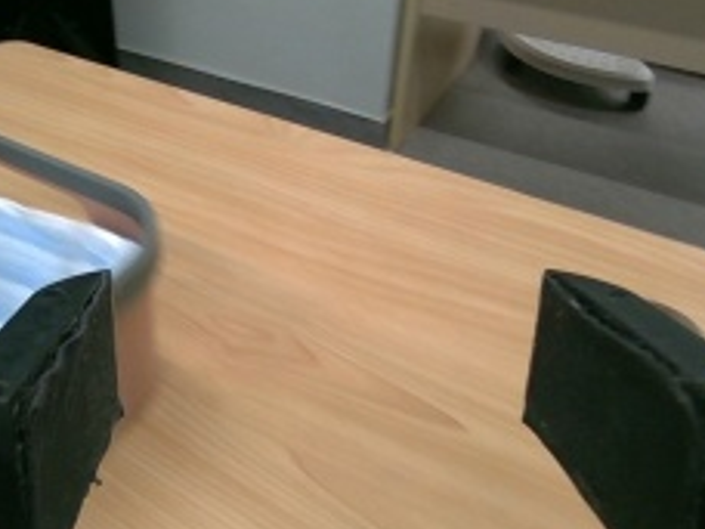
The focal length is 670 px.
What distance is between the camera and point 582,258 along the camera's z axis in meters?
0.391

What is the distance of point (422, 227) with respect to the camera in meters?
0.401

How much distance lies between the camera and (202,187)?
1.365 feet

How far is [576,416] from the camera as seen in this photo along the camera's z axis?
9.2 cm

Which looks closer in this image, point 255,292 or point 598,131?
point 255,292

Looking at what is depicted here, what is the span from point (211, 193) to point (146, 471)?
0.197 meters

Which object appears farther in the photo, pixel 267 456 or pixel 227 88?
pixel 227 88

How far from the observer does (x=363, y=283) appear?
14.24 inches

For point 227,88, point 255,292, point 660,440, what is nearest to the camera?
point 660,440

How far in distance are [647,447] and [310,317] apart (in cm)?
26.6

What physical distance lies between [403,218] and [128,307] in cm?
20.9

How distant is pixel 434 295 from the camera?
358mm

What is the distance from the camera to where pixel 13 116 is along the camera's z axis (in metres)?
0.469

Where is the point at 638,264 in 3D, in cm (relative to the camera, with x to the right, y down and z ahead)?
(15.5, 0.0, 39.1)

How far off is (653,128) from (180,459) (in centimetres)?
169.6

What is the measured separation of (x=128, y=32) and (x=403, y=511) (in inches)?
65.28

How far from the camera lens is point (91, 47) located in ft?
4.715

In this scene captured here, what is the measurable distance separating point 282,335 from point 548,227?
17.9 centimetres

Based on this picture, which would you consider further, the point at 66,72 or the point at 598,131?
the point at 598,131

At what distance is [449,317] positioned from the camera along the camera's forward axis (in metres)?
0.347

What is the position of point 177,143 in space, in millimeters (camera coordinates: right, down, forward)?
(-121, -83, 454)

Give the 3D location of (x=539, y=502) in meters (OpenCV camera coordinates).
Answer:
(0.072, 0.094, 0.273)

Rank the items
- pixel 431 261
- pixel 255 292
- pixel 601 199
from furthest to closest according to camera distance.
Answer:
1. pixel 601 199
2. pixel 431 261
3. pixel 255 292
